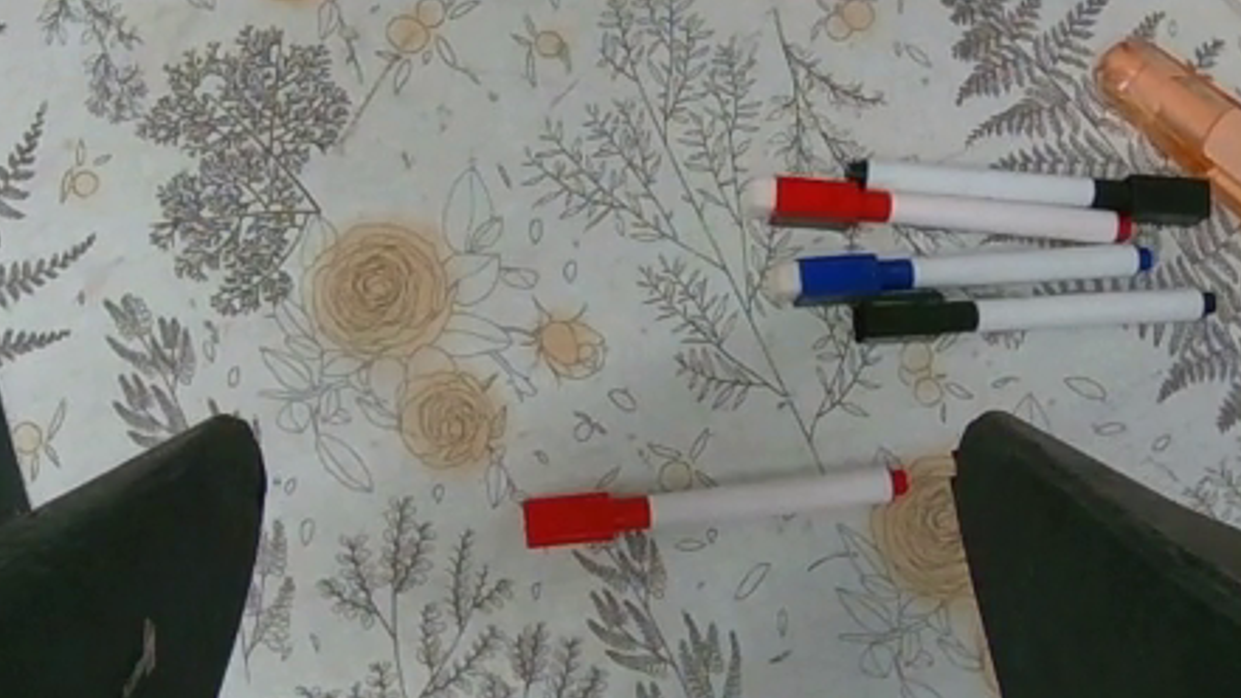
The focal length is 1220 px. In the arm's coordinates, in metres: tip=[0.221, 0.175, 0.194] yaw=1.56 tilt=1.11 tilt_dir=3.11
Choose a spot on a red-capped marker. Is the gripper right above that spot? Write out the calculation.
Red-capped marker: at (572, 519)
Going straight down, the gripper lands at: (590, 520)
Offset right in the picture ~ -0.004 m
Offset up in the picture ~ 0.001 m
Picture right, in the arm's axes = (cos(yaw), sin(yaw)) = (cos(1.56), sin(1.56)) = (0.011, 1.000)
Picture up, in the arm's axes = (-sin(yaw), cos(yaw)) = (-1.000, 0.011)
Move = offset right * picture right + offset up * picture up = -0.004 * (0.011, 1.000) + 0.001 * (-1.000, 0.011) = (-0.001, -0.004) m
Target = tip + move = (0.221, 0.175) + (-0.001, -0.004) = (0.220, 0.171) m
Length of the move = sqrt((-0.001)**2 + (-0.004)**2) = 0.004 m
Lined up (within 0.02 m)? 0.004 < 0.02, so yes
